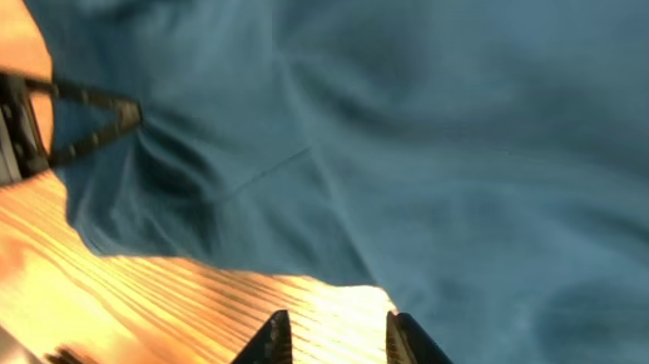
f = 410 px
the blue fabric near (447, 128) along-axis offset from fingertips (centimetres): 8.6
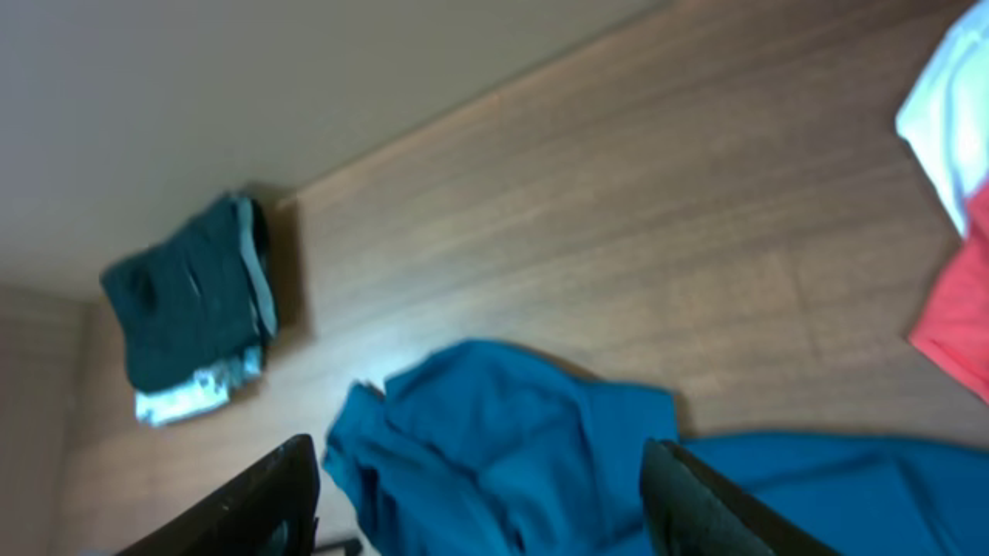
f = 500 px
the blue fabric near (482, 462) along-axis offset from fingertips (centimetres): 28.3
